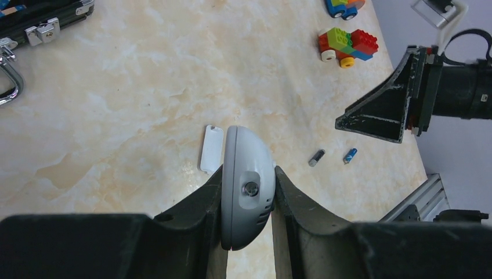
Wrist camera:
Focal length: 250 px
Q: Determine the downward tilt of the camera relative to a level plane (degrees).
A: 54
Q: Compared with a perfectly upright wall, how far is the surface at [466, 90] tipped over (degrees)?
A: 32
